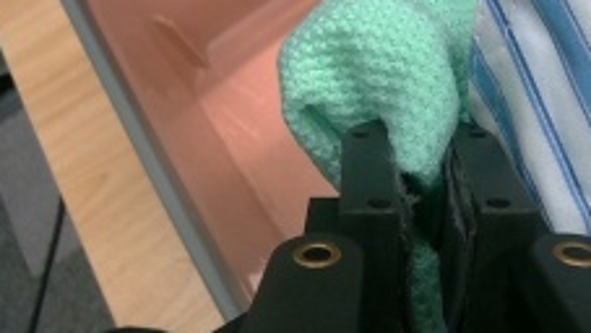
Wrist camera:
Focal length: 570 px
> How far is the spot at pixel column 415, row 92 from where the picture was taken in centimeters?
About 9.6 centimeters.
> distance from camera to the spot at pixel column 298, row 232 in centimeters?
About 23.3 centimeters.
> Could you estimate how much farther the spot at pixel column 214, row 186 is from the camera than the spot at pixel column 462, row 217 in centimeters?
About 11.4 centimeters.
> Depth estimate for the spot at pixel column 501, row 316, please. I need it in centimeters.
About 8.0 centimeters.
